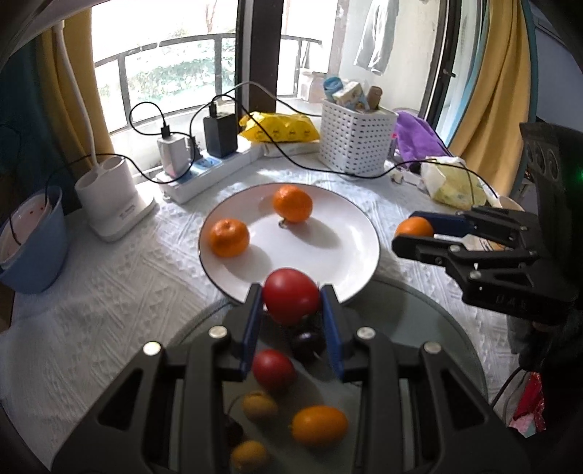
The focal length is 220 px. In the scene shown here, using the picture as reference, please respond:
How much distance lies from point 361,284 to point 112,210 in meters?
0.32

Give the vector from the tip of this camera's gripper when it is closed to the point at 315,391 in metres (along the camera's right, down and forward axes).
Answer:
(0.019, 0.083, 0.007)

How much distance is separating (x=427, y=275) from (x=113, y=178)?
0.42 metres

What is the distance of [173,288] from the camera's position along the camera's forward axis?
0.19 metres

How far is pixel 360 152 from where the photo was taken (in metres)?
0.31

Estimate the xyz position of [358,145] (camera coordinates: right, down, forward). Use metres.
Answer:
(0.101, -0.133, 0.300)

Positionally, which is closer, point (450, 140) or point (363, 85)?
point (363, 85)

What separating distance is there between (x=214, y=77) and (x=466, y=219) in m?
2.03

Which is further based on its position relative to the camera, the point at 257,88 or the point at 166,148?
the point at 257,88

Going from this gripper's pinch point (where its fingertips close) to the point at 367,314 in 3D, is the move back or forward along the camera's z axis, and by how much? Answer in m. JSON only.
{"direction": "forward", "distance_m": 0.056}

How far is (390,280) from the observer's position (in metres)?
0.21

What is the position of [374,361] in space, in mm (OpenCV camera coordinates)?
(29, 43, 63)

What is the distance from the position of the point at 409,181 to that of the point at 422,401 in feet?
1.27

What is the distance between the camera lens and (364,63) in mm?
1163

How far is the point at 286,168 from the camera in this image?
1.176ft

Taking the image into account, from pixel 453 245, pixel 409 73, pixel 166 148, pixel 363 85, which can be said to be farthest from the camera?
pixel 409 73

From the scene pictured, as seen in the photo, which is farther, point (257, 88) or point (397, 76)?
point (397, 76)

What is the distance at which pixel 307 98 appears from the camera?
70.86 inches

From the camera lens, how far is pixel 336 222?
0.846 ft

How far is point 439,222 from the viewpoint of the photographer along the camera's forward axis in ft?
0.51

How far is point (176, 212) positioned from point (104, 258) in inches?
4.63

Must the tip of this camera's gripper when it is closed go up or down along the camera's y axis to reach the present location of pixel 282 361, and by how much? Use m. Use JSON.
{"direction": "down", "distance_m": 0.050}

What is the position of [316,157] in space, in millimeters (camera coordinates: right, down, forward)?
(49, -144, 393)

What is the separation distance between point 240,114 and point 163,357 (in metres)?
0.47

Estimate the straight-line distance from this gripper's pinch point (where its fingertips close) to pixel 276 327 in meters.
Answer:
0.06

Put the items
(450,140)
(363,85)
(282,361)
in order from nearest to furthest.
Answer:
(282,361) < (363,85) < (450,140)

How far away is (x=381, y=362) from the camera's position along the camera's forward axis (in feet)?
0.20
